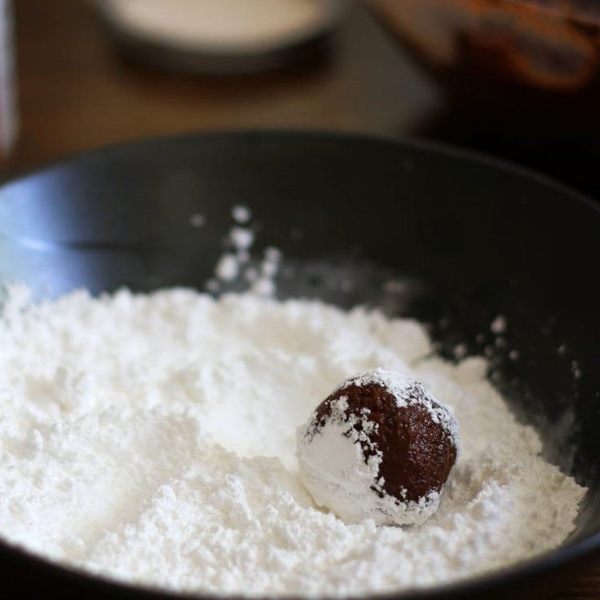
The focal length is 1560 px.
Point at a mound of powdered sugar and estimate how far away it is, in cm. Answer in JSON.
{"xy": [213, 445], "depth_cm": 31.0}
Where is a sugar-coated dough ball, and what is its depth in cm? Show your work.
Position in the image: (378, 449)
Opposite edges: (302, 474), (456, 425)
Span in the image = sqrt((456 - 302)^2 + (474 - 425)^2) = 162 px
Physical span ≈ 3.1 cm
Distance = focal length * physical span / span in the image = 1560 * 3.1 / 162 = 29.9 cm
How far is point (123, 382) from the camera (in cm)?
33.2
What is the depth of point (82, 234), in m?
0.363
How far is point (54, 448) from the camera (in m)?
0.305
